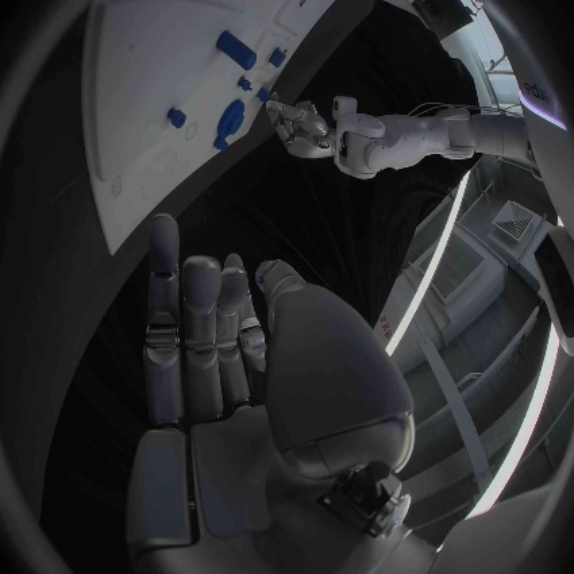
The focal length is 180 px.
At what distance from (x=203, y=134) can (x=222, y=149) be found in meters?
0.064

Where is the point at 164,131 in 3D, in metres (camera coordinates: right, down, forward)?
(-0.113, -0.117, 0.124)

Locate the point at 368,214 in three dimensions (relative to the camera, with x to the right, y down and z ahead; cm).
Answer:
(54.8, -39.8, 113.5)

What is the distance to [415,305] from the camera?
156.6cm

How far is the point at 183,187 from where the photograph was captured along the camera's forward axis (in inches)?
11.17

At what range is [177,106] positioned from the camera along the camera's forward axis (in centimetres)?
12.5

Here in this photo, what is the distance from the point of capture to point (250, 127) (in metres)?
0.421

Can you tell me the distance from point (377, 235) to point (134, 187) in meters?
1.380

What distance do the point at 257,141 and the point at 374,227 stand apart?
950mm

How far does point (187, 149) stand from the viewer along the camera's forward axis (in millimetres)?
210

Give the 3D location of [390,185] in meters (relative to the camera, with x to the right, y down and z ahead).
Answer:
(0.741, -0.583, 1.113)

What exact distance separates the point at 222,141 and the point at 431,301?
244.4cm

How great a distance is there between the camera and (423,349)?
5.597 ft

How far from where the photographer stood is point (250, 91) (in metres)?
0.254

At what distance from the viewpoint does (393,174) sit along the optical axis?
3.555ft

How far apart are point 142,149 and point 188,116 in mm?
81

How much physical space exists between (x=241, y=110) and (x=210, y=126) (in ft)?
0.207

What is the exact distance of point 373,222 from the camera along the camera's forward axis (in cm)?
117.4
